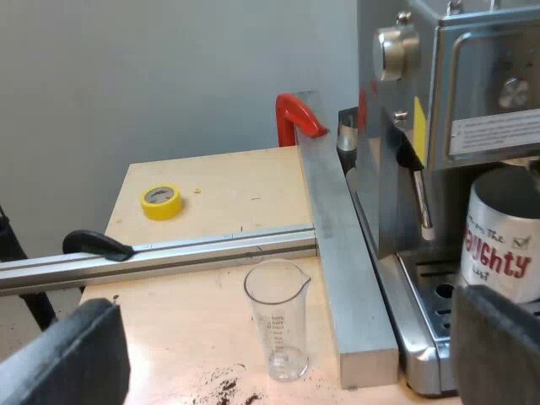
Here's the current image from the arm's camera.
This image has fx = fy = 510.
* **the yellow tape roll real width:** 5.4 centimeters
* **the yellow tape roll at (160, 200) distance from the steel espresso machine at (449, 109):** 48.3 centimeters
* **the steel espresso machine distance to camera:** 31.3 centimeters
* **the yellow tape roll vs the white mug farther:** the yellow tape roll
